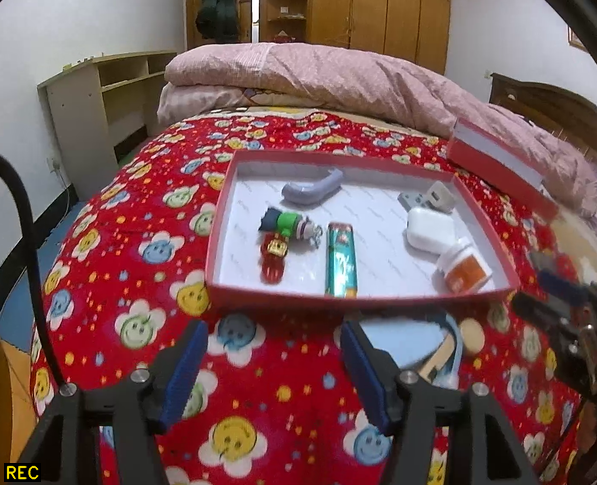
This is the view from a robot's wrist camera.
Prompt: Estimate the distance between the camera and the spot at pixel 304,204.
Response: 0.256 metres.

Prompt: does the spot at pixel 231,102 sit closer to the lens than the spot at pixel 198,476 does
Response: No.

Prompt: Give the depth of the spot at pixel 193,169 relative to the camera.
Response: 0.299 metres.

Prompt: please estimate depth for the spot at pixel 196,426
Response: 0.120 metres.

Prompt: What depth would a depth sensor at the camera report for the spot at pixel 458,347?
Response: 0.157 metres.

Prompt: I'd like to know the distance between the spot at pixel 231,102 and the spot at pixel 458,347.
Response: 0.761 metres.

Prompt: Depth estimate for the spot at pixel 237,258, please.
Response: 0.206 metres.

